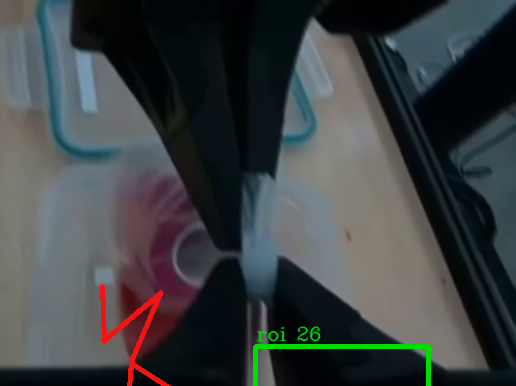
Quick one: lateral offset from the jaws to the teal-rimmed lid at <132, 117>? Measured sideways from the fingers, the position of the teal-rimmed lid at <132, 117> is 8.0 cm to the left.
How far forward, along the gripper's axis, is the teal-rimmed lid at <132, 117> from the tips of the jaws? The fingertips would come level with the teal-rimmed lid at <132, 117> after a forward move of 26.8 cm.
